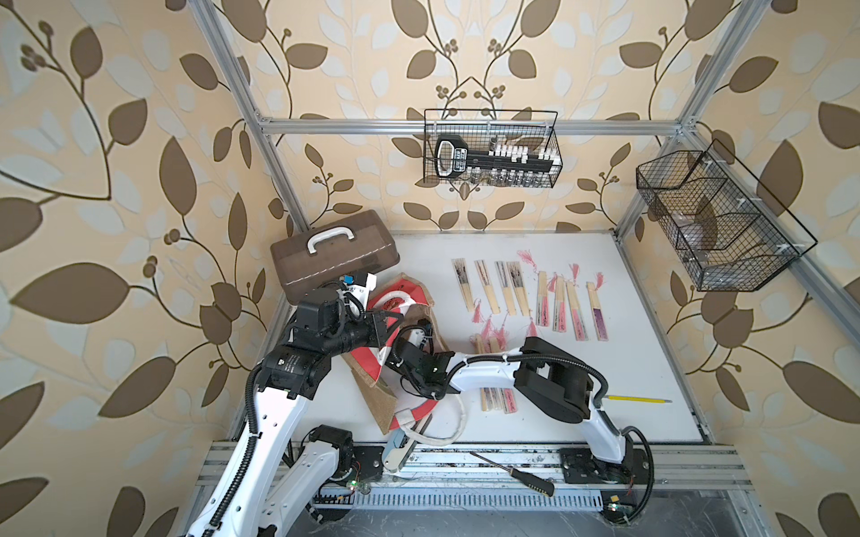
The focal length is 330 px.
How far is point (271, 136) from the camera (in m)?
0.97
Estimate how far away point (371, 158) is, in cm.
103.1
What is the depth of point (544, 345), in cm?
55.0
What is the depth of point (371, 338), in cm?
60.6
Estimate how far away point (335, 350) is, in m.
0.56
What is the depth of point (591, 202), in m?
1.15
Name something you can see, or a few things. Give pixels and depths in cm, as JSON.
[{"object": "folding fan black print", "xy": [458, 265], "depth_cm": 112.1}, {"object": "black handled screwdriver", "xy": [545, 487], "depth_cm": 70.6}, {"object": "brown toolbox with white handle", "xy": [363, 245], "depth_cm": 91.0}, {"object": "black socket set holder", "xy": [453, 158], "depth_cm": 84.9}]
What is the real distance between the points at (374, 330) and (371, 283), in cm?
9.5
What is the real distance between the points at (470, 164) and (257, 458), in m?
0.74
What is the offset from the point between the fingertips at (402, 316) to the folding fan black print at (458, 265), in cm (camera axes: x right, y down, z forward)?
13.9, -11.0, 42.5
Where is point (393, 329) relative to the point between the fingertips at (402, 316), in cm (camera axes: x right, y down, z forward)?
-1.5, 2.1, -3.1
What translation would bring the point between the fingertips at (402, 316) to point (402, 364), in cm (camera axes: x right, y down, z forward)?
0.3, 9.2, -2.6
